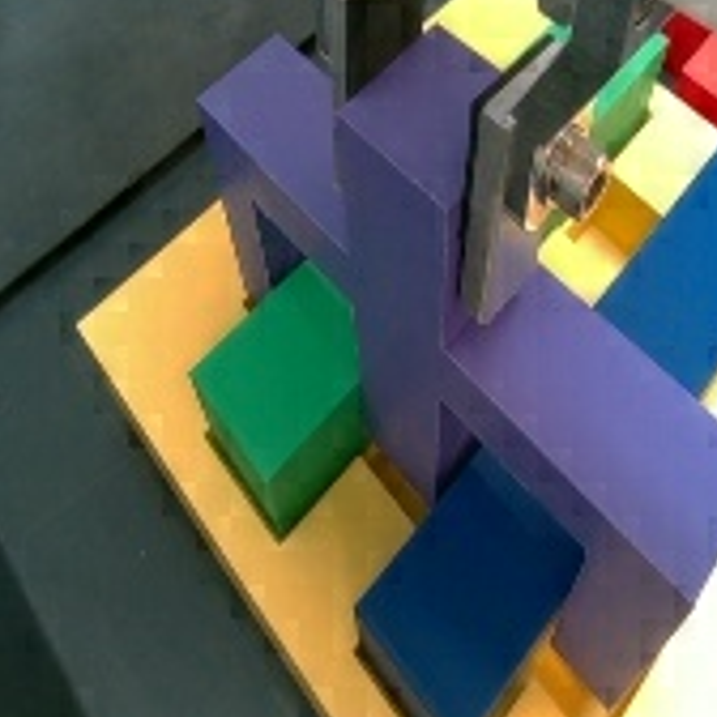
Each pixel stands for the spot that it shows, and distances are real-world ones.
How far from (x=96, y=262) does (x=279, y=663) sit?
17.2cm

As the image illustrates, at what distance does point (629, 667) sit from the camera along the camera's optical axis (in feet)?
0.515

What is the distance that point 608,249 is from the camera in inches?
10.85

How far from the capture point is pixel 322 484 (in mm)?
213

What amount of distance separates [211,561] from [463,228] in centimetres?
17.2

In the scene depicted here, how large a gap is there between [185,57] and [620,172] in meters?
0.213

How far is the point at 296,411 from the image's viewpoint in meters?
0.193

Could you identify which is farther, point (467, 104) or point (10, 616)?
point (10, 616)

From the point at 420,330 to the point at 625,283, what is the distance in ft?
0.298

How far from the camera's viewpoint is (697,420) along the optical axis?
5.40 inches

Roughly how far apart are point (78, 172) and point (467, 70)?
0.238 m

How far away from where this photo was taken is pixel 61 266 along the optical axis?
1.063 feet

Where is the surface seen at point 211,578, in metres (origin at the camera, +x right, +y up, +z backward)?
(-0.056, -0.063, -0.260)

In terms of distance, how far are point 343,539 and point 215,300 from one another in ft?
0.275

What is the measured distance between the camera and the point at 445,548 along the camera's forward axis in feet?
0.567

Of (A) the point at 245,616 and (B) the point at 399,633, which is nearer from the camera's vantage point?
(B) the point at 399,633

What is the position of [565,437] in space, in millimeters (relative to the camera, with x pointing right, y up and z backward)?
(43, -12, -138)

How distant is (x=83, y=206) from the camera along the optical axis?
32.2 cm

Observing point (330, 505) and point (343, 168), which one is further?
point (330, 505)

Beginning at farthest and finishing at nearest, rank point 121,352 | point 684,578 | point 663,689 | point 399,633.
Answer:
point 121,352 > point 663,689 > point 399,633 > point 684,578

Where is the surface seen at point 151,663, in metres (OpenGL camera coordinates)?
(-0.076, -0.084, -0.248)

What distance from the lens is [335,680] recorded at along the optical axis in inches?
7.51

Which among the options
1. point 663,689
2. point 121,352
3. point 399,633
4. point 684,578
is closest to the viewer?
point 684,578
